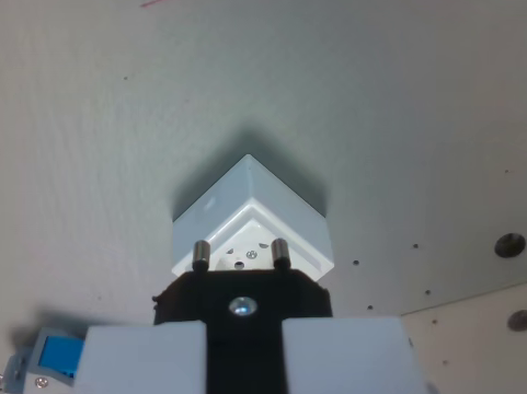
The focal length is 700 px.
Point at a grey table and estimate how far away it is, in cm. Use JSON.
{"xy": [313, 54], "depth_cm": 33.7}
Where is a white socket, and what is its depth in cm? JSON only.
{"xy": [253, 211], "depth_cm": 33.1}
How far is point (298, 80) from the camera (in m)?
0.34
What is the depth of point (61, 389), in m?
0.40
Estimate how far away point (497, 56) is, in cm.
33.8
